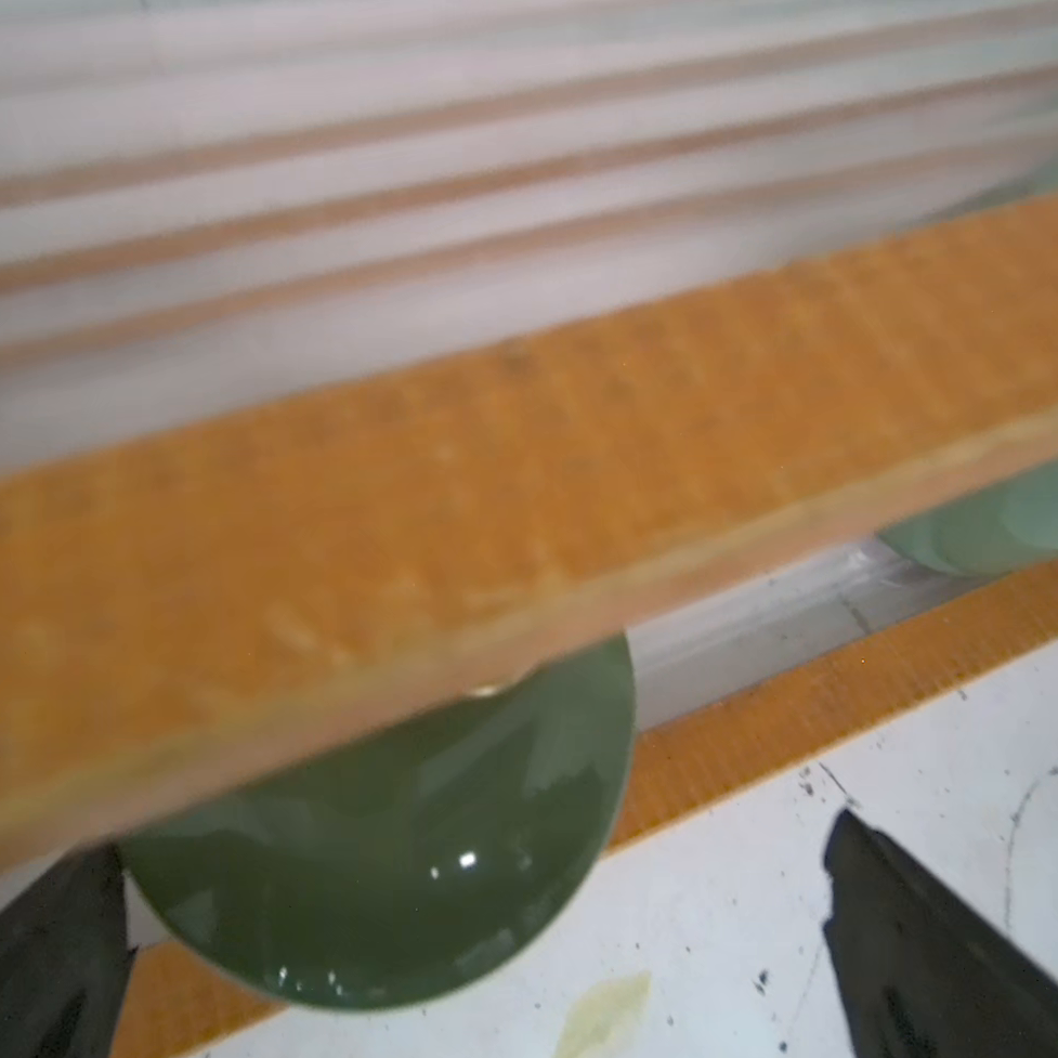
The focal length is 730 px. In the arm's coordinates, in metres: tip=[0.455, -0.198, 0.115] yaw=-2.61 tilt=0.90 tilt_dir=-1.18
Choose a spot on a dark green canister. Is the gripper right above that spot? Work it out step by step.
Dark green canister: pixel (392, 847)
Going straight down, the gripper lands at: (483, 877)
Error right in the image ≈ -0.013 m
Error up in the image ≈ 0.004 m
Image right, in the arm's axes = (cos(yaw), sin(yaw)) = (cos(-2.61), sin(-2.61)) = (-0.862, -0.507)
Image up, in the arm's axes = (-sin(yaw), cos(yaw)) = (0.507, -0.862)
Move = error right × image right + error up × image up = -0.013 × (-0.862, -0.507) + 0.004 × (0.507, -0.862) = (0.013, 0.003) m
New position = tip + move = (0.455, -0.198) + (0.013, 0.003) = (0.468, -0.195) m
Length of the move = √(0.013² + 0.003²) = 0.013 m
Lined up (within 0.02 m)? 0.013 < 0.02, so yes
